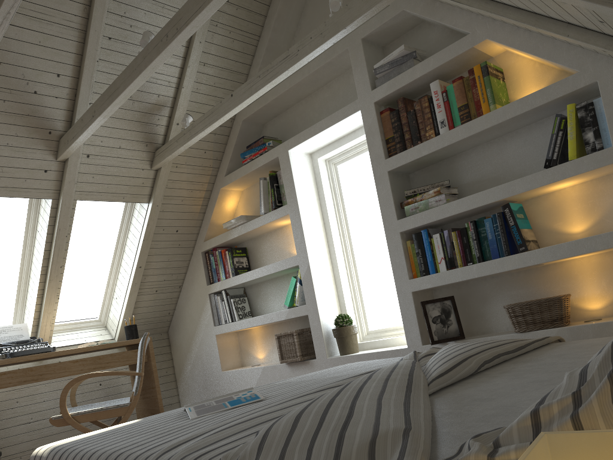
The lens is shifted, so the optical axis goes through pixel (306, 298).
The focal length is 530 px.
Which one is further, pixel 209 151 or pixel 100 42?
pixel 209 151

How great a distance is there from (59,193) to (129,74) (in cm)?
114

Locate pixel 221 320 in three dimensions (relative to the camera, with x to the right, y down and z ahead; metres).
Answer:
(-0.64, 0.17, 4.00)

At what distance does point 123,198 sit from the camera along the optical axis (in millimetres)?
3482

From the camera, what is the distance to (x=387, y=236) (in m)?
2.84

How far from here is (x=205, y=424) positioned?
1263 mm

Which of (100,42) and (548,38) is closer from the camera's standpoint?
(548,38)

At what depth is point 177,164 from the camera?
3.59m

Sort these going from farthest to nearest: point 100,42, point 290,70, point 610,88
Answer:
point 100,42 → point 290,70 → point 610,88

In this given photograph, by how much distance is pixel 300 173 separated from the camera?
132 inches

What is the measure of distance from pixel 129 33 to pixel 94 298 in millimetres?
2056

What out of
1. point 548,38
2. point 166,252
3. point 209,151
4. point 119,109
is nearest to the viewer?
point 548,38

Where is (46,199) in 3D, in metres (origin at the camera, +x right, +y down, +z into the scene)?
(-1.60, -0.61, 3.25)

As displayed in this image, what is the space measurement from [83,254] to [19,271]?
450mm

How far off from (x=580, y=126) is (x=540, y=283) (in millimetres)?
711

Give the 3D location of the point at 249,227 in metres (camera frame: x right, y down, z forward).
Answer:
(-0.39, -0.49, 3.65)

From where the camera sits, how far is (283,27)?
3.37m

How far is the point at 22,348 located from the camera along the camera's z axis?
341cm

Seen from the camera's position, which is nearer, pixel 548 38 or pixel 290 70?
pixel 548 38

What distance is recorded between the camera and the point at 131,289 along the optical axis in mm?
3943

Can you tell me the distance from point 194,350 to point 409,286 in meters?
2.15

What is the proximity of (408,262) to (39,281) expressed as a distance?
240cm

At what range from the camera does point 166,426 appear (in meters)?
1.39
